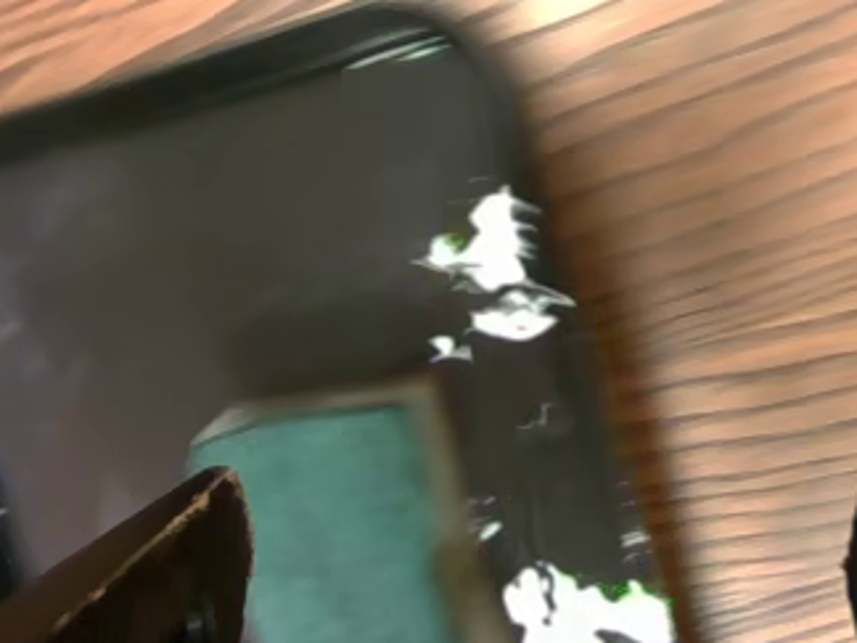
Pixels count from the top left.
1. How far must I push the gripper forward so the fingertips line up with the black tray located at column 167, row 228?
approx. 12.5 cm
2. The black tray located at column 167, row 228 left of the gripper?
yep
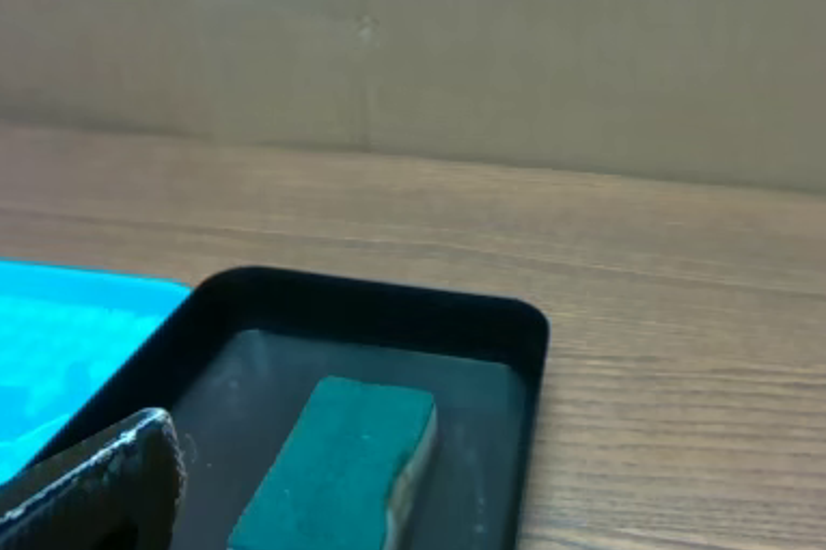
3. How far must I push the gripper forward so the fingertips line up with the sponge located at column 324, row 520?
approx. 11.1 cm
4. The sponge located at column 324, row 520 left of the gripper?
yep
